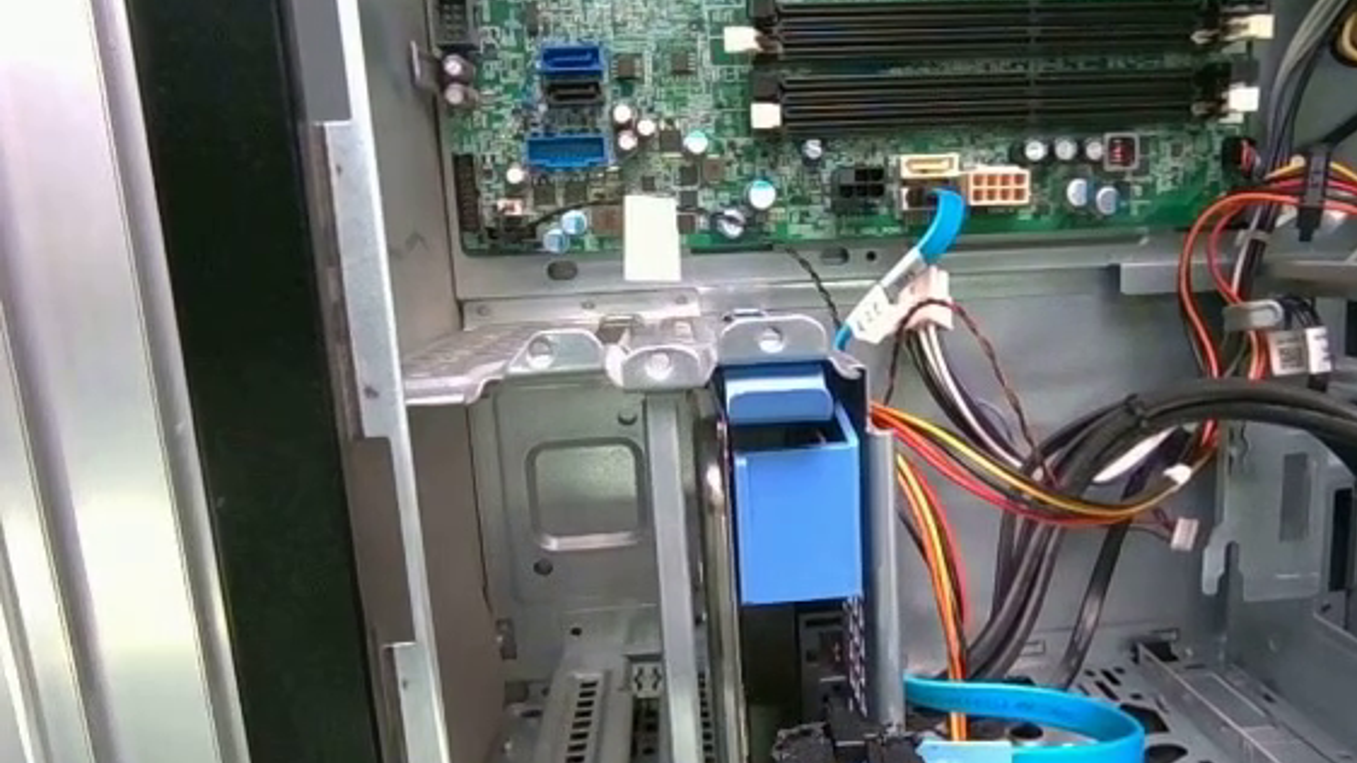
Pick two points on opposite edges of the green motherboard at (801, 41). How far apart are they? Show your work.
Physical span ≈ 22.8 cm
Opposite edges: (435, 41), (1232, 41)
Span in pixels = 1232 − 435 = 797 px
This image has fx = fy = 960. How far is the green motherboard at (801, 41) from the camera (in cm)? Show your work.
Distance = focal length × physical span / span in pixels = 960 × 22.8 / 797 = 27.5 cm
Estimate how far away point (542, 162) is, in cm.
27.2
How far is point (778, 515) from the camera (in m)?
0.16
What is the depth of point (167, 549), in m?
0.13
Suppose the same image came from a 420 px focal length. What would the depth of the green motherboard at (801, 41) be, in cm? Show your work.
Distance = focal length × physical span / span in pixels = 420 × 22.8 / 797 = 12.0 cm
